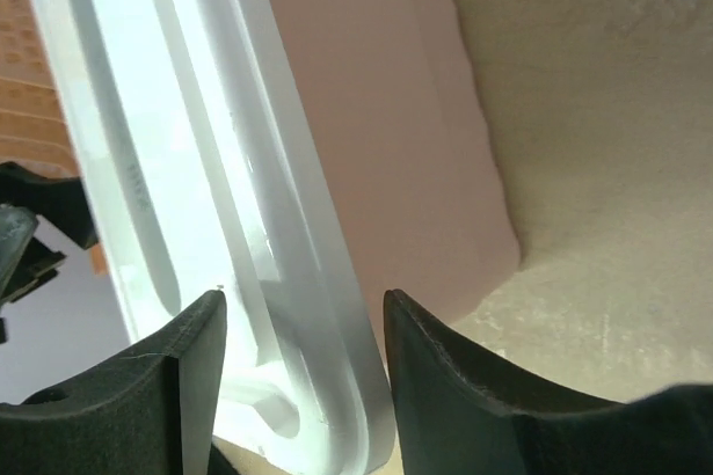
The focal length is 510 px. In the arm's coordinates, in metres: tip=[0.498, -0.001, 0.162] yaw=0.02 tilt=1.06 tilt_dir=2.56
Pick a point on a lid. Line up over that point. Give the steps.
Lid: pixel (193, 141)
Going straight down, the gripper lands at: (304, 297)
Offset right in the image ≈ -0.036 m
Offset up in the image ≈ 0.042 m
Image right, in the arm's axes = (cos(yaw), sin(yaw)) = (cos(0.02), sin(0.02)) = (1.000, 0.020)
Image up, in the arm's axes = (-sin(yaw), cos(yaw)) = (-0.020, 1.000)
Move = offset right * image right + offset up * image up = -0.036 * (1.000, 0.020) + 0.042 * (-0.020, 1.000) = (-0.037, 0.041) m
New position = tip + move = (0.498, -0.001) + (-0.037, 0.041) = (0.461, 0.040) m
Length of the move = sqrt((-0.037)^2 + 0.041^2) = 0.055 m
Lined up already (within 0.02 m)? 0.055 >= 0.02, so no
